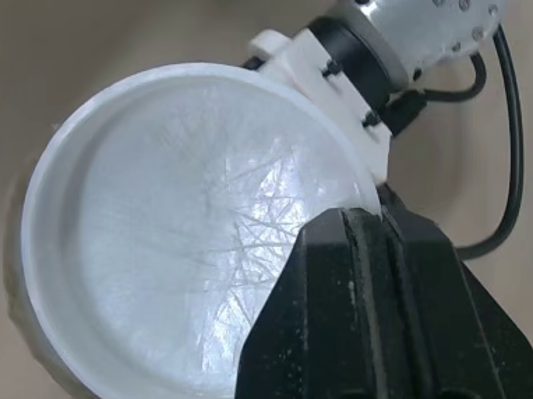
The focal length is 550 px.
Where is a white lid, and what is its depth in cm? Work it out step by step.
Pixel: (173, 193)
Endpoints: (76, 375), (278, 84)
Apparent size = √((278 − 76)² + (375 − 84)²) = 354 px
Real size ≈ 6.5 cm
Depth = focal length × real size ÷ apparent size = 550 × 6.5 ÷ 354 = 10.1 cm
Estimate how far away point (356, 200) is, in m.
0.108
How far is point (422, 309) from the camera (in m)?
0.064
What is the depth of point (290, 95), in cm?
10.5
